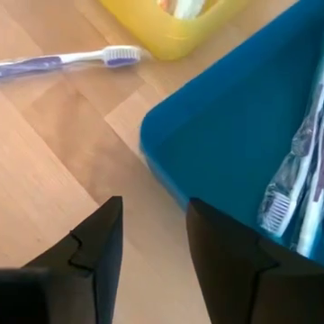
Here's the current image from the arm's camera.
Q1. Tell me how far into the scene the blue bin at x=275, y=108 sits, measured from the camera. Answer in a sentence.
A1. That's 0.241m.

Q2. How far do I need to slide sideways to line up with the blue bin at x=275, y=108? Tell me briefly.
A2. Close to 0.110m right.

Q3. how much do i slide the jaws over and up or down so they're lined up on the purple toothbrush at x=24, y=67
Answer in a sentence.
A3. Shift it 0.095m left and 0.044m up.

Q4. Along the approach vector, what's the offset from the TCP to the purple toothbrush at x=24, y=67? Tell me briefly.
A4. 0.147m in the pointing direction.

